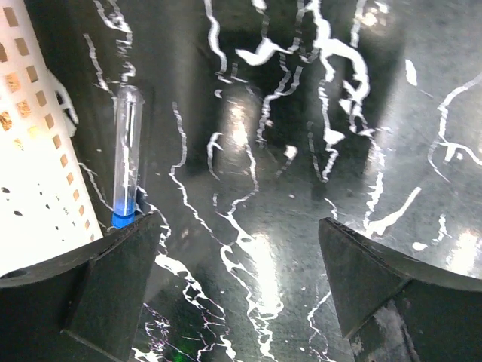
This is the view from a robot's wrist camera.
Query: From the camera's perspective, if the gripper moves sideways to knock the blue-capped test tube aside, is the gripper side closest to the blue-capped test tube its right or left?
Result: left
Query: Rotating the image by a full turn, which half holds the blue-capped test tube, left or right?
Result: left
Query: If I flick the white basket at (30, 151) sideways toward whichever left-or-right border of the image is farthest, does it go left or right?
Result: right
